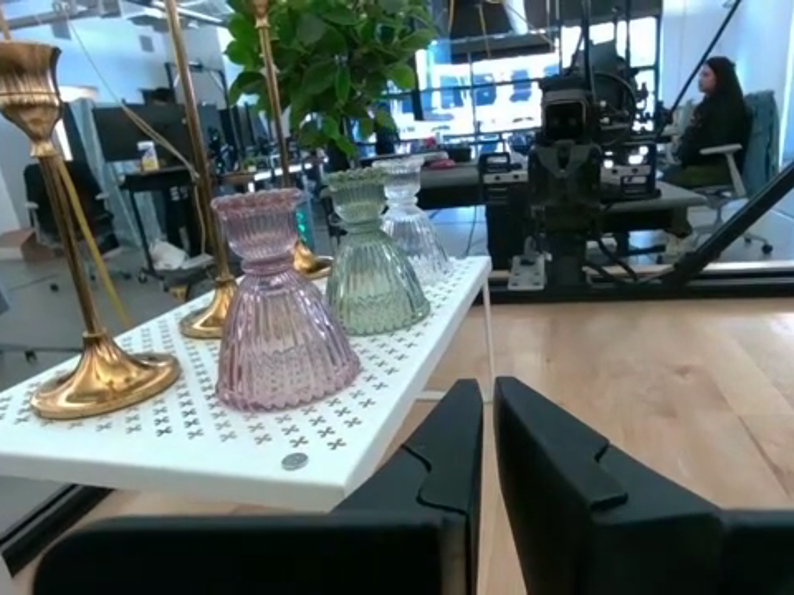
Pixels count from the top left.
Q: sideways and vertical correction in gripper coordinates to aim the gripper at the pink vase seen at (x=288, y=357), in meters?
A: The sideways and vertical offset from the gripper's axis to the pink vase seen at (x=288, y=357) is 0.073 meters left and 0.047 meters down.
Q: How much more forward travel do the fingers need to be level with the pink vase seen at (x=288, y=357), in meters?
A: I'd say 0.115 meters.
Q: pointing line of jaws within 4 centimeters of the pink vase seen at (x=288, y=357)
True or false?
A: false
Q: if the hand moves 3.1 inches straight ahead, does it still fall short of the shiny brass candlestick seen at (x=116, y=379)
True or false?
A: true
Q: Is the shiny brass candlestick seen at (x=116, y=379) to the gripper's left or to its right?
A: That's left.
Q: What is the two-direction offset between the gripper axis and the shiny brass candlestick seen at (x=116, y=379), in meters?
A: It's 0.160 meters left and 0.065 meters down in the gripper's frame.
